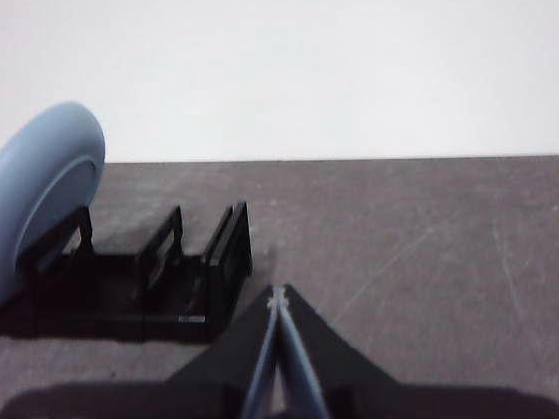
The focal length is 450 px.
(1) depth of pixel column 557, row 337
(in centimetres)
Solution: 35.8cm
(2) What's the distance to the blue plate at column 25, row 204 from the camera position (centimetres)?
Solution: 32.8cm
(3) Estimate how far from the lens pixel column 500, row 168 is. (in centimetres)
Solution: 72.5cm
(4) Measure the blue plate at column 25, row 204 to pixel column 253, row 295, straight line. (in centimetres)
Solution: 20.9cm
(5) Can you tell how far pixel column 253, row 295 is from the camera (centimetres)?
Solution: 43.3cm
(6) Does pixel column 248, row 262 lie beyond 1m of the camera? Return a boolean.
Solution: False
